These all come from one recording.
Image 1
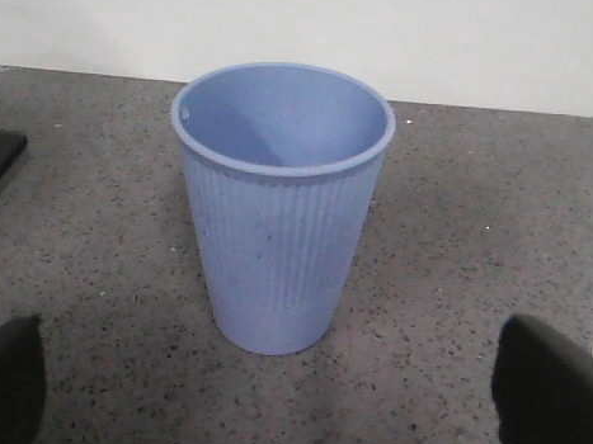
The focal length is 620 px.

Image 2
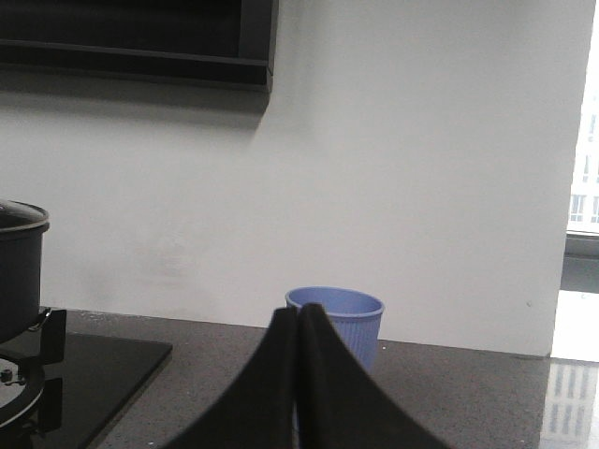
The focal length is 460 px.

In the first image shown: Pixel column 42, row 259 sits 31 cm from the camera.
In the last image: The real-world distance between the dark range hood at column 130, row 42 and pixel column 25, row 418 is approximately 40 cm.
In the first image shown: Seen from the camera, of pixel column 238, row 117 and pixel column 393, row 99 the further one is pixel column 393, row 99.
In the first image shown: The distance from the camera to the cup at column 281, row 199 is 21 cm.
